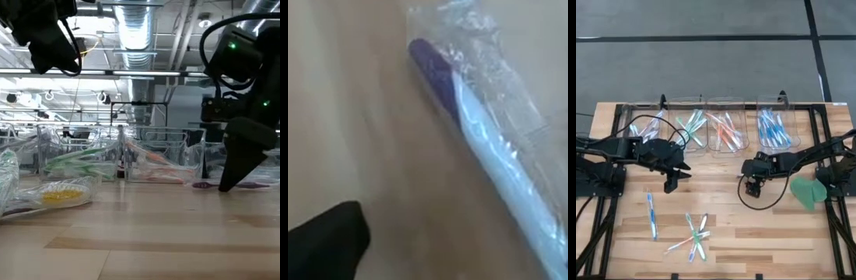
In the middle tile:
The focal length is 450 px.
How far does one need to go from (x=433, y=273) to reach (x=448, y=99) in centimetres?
3.6

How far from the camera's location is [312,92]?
9.8 centimetres

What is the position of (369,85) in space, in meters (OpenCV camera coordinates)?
(-0.012, -0.012, 0.097)

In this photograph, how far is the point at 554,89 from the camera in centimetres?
9.6

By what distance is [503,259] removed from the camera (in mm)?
94

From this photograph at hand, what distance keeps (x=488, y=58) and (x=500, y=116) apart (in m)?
0.01

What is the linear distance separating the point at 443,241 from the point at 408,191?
0.01 metres

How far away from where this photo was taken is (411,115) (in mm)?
96

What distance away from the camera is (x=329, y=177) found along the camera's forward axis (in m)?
0.10

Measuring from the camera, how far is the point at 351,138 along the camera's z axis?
3.79 inches

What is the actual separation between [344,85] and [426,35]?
2.1 centimetres

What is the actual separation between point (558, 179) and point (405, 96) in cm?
3.7

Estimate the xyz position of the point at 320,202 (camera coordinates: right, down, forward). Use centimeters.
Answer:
(-2.2, 1.3, 9.6)

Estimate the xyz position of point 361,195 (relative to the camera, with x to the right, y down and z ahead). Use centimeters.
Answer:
(-1.4, 1.2, 9.5)

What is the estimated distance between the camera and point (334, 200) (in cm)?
9.6

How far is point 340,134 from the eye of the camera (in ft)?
0.32

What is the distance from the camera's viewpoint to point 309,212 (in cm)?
9.6
